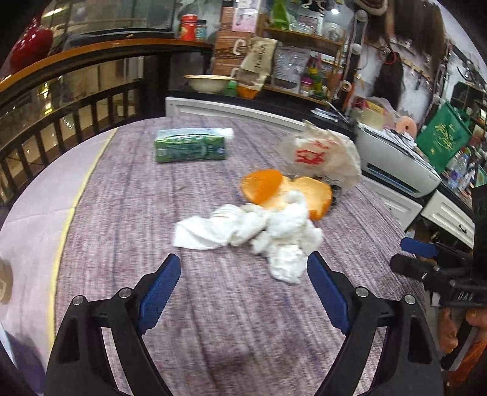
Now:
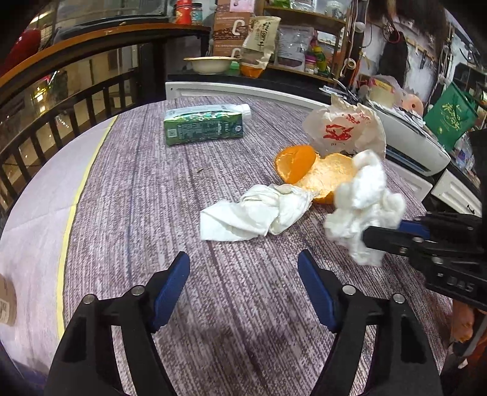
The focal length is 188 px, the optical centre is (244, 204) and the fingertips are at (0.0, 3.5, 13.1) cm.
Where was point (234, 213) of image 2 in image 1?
[203, 226]
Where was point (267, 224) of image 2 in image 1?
[228, 237]
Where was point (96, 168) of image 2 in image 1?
[94, 177]
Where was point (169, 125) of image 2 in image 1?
[159, 145]
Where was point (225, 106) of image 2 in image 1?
[211, 130]
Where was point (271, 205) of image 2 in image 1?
[234, 221]
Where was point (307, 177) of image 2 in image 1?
[276, 198]
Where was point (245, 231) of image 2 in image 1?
[210, 242]
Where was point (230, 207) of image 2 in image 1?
[200, 221]
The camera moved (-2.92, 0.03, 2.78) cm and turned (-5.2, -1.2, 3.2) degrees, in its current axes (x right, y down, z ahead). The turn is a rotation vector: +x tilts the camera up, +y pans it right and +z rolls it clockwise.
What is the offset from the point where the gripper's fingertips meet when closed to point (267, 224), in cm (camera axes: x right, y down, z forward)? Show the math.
In image 1: (228, 237)
Lens distortion: small
Corrected for the turn = (228, 237) rotated by (5.2, 1.2, -3.2) degrees = (233, 220)
Shift in x = 233 − 267 = -34 px
Pixels from centre = 233 − 244 = -11 px
Depth = (focal length × move right − pixels from centre × move ahead) ÷ shift = (188 × (-2.92) − (-11) × 2.78) ÷ (-34) = (-548.96 − (-30.58)) ÷ (-34) = -518.38 ÷ (-34) = 15.2 cm
Right of the camera = (x − centre x) × depth ÷ focal length = (267 − 244) × 15.2 ÷ 188 = 1.9 cm
Down from the camera = (y − centre y) × depth ÷ focal length = (224 − 204) × 15.2 ÷ 188 = 1.6 cm
Offset = (right, down, depth) − fingertips = (1.9, 1.6, 15.2) − (0.0, 3.5, 13.1) = (1.9, -1.9, 2.1) cm
Would the fingertips close on that exact spot? no
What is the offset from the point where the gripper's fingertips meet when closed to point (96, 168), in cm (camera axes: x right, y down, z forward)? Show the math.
In image 1: (94, 177)
Lens distortion: too large to triangulate
Depth ≈ 21.3 cm
Right of the camera ≈ -22.3 cm
Down from the camera ≈ -5.4 cm
Offset = (right, down, depth) − fingertips = (-22.3, -5.4, 21.3) − (0.0, 3.5, 13.1) = (-22.3, -8.9, 8.2) cm
Would the fingertips close on that exact spot? no
